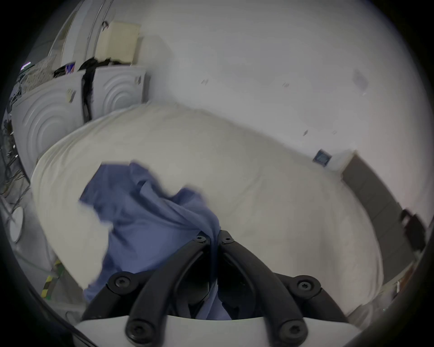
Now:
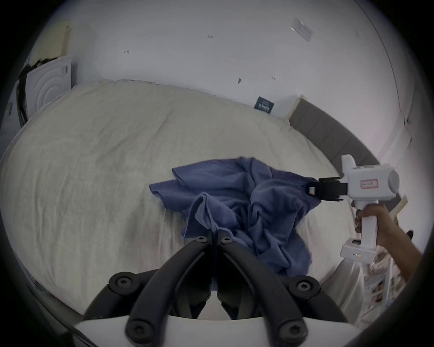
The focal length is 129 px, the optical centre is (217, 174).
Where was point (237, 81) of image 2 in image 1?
[302, 133]
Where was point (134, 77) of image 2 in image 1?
[211, 110]
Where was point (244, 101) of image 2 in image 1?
[306, 153]
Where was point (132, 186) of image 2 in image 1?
[259, 242]
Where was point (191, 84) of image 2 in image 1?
[264, 130]
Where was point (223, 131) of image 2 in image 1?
[303, 194]
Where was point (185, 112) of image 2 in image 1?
[275, 172]
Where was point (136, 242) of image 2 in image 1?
hidden
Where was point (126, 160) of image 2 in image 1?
[251, 219]
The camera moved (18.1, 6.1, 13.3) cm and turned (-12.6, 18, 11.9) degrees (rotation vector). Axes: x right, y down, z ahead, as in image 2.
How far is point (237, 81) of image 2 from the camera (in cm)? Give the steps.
In image 1: (302, 133)
Lens distortion: too large to triangulate
Depth: about 87.0 cm
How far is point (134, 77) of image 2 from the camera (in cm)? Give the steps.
In image 1: (211, 110)
Lens distortion: too large to triangulate
Depth: about 69.9 cm
